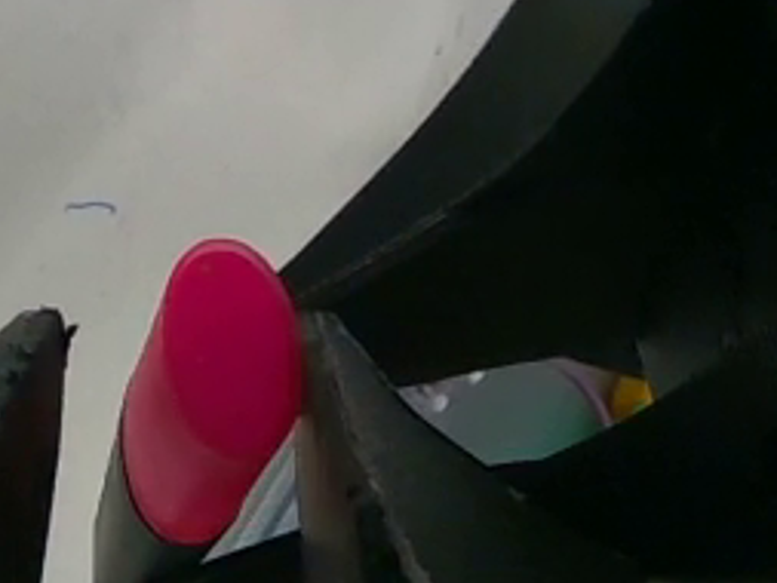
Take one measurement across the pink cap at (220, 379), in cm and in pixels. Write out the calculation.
Actual size ≈ 3.5 cm
Endpoints: (162, 535), (265, 262)
Size in pixels = √((265 − 162)² + (535 − 262)²) = 292 px
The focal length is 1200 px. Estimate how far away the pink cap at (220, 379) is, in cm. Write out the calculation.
Distance from the camera = focal length × actual size ÷ size in pixels = 1200 × 3.5 ÷ 292 = 14.4 cm
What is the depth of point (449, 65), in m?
0.579
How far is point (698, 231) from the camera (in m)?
0.137
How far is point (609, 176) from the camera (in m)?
0.136
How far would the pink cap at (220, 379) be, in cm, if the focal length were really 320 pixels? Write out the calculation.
Distance from the camera = focal length × actual size ÷ size in pixels = 320 × 3.5 ÷ 292 = 3.8 cm
